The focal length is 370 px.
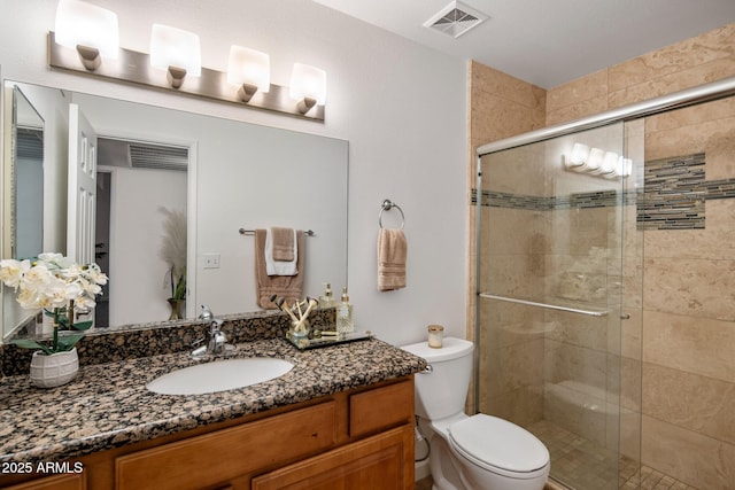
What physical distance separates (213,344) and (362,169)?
3.41 feet

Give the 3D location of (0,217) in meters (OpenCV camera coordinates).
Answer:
(-1.11, -0.08, 1.11)

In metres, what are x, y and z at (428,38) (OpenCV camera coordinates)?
(0.33, -1.11, 1.98)

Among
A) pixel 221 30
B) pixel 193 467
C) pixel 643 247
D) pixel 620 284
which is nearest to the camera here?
pixel 193 467

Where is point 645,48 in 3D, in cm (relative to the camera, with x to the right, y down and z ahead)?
(159, -112, 210)

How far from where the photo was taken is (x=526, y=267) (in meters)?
2.19

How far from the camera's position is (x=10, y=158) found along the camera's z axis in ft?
3.74

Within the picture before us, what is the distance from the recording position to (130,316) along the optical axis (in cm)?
133

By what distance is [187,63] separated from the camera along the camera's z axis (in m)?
1.37

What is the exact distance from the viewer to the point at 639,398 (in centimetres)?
193

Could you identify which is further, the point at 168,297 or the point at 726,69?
the point at 726,69

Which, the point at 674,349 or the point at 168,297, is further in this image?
the point at 674,349

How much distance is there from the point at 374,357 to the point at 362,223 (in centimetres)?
72

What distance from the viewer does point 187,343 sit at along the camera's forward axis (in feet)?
4.56

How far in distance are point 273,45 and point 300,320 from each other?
3.86 feet

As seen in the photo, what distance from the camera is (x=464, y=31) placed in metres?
1.90

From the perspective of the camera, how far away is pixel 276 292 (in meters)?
1.62

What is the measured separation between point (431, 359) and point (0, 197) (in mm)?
1727

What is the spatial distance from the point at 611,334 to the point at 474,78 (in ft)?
5.31

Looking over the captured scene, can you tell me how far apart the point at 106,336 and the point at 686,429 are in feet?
9.24

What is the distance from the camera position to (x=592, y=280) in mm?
1889

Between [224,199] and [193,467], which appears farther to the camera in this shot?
[224,199]

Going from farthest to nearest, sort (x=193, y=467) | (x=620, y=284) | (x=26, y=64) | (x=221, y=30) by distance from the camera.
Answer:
1. (x=620, y=284)
2. (x=221, y=30)
3. (x=26, y=64)
4. (x=193, y=467)
